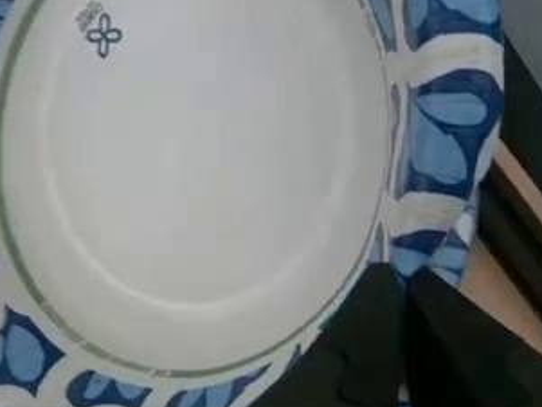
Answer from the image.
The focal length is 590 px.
Which one is farther, camera-wise: the spot at (38, 251) or the spot at (402, 105)?
=> the spot at (38, 251)
Which one is farther, camera-wise: the spot at (171, 290) or the spot at (272, 406)?
=> the spot at (171, 290)
Which one is farther, camera-wise: the spot at (191, 69) or the spot at (481, 370)?
=> the spot at (191, 69)
Estimate the camera's range to the spot at (487, 114).
=> 100 millimeters
Quick check: how far is the spot at (487, 114) from the spot at (38, 251)?
=> 118 millimeters
